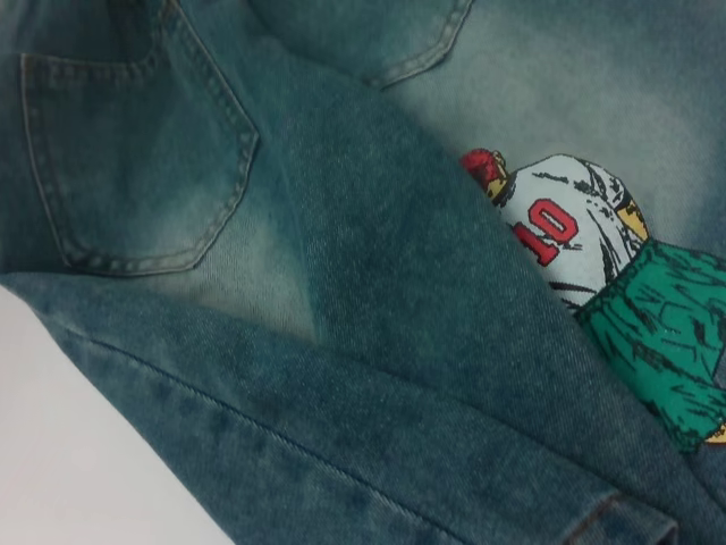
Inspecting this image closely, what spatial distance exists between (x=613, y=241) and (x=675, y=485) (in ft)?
0.275

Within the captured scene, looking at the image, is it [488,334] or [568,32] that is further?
[568,32]

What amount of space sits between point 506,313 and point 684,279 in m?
0.059

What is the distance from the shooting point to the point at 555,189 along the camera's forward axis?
25.8 centimetres

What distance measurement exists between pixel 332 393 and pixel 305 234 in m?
0.069

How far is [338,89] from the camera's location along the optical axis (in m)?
0.303

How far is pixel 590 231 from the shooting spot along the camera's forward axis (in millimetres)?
246

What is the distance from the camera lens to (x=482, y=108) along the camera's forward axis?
0.941 ft

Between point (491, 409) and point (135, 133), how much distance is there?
231 millimetres

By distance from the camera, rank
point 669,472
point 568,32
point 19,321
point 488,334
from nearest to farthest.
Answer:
point 669,472 → point 488,334 → point 568,32 → point 19,321

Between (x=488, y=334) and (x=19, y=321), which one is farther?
(x=19, y=321)

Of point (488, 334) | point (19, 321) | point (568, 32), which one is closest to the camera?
point (488, 334)

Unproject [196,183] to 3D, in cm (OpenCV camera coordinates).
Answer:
(-8.2, -4.3, 32.7)

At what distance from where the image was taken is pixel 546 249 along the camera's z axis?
9.81 inches

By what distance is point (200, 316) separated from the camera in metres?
0.283

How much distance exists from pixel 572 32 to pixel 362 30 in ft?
0.320

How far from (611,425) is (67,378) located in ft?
0.764

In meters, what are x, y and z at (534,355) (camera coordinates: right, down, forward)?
(0.054, 0.027, 0.225)

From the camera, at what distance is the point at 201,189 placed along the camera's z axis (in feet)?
1.066

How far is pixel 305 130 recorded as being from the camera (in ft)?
0.978

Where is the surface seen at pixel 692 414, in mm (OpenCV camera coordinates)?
(99, 43, 214)

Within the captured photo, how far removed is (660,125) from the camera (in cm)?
25.3
